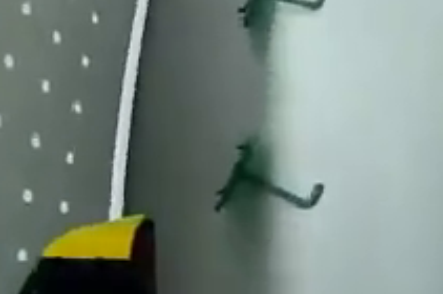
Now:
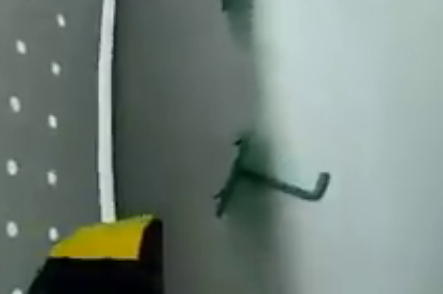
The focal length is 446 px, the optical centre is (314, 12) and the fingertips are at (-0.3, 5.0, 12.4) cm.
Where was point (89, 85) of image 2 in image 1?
[110, 110]
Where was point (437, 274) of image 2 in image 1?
[433, 282]
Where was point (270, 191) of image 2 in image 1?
[268, 196]
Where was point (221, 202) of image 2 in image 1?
[221, 199]
